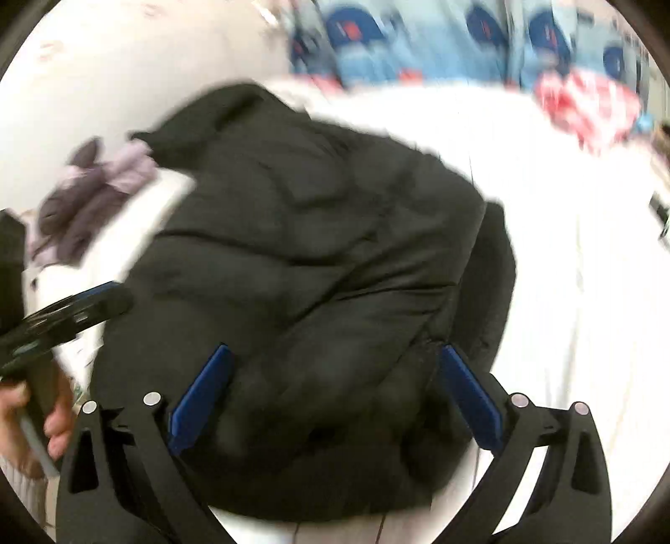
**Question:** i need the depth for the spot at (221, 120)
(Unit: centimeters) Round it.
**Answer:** 53

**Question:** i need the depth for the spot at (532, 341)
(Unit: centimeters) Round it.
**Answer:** 15

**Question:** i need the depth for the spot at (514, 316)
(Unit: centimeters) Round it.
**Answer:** 17

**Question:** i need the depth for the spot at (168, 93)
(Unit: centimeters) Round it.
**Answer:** 75

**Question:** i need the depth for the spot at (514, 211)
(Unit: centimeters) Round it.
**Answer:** 25

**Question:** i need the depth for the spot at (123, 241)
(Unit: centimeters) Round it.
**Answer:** 40

